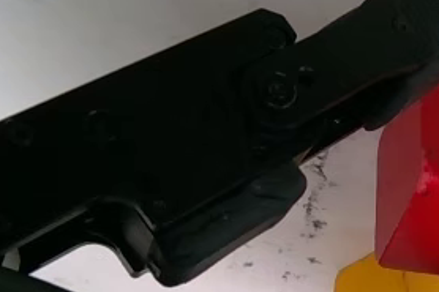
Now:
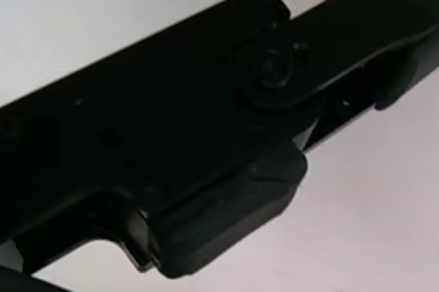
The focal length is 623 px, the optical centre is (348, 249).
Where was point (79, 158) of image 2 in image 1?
on the gripper
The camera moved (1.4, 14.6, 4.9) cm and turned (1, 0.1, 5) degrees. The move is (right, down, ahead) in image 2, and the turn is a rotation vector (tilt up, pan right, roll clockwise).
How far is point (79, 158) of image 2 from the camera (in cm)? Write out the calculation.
Match in image 1: it moves with the camera, so can't triangulate
Depth by eye ≈ 7.6 cm
